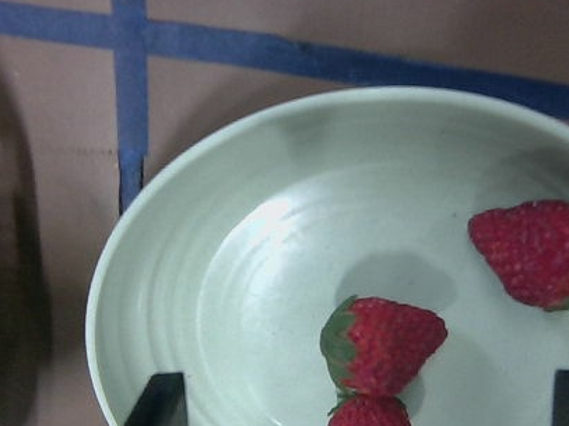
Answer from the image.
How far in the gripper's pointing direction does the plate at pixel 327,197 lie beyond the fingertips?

4.5 centimeters

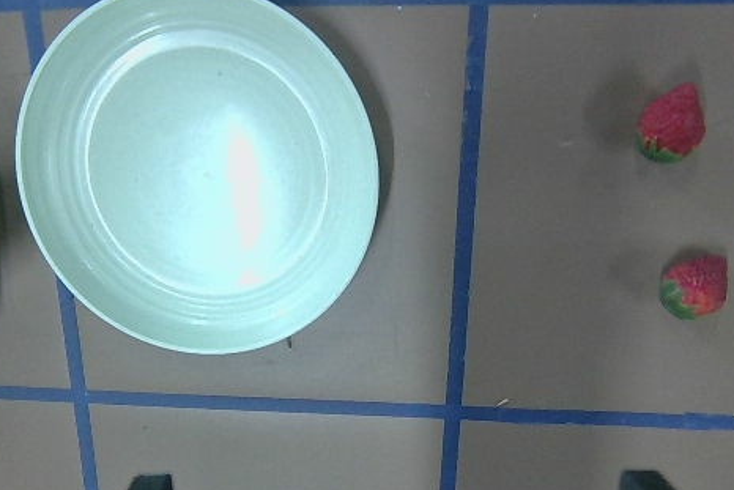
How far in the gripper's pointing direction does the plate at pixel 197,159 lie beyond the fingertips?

26.3 centimeters

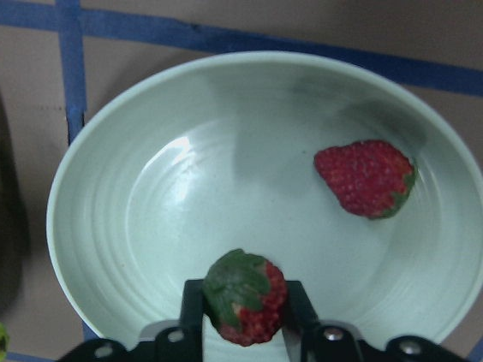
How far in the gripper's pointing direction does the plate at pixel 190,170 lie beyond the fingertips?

3.0 centimeters

